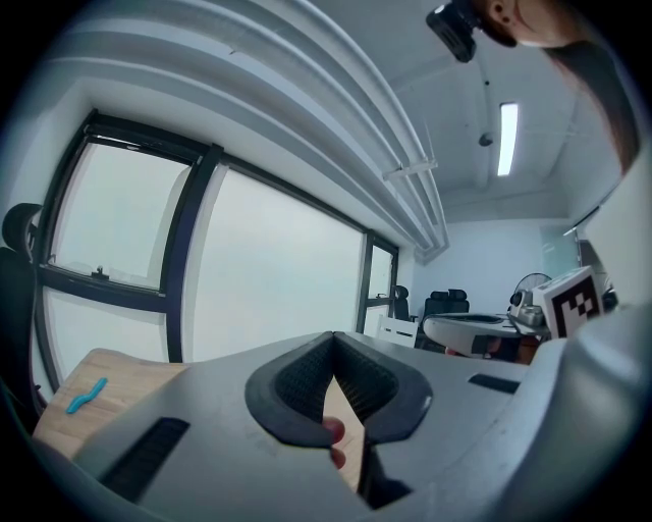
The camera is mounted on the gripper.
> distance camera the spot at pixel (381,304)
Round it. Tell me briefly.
203 centimeters or so.
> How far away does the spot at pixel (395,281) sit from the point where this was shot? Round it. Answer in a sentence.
It's about 229 centimeters away.
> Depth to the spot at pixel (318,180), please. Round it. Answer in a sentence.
The camera is 98 centimeters from the spot at pixel (318,180).
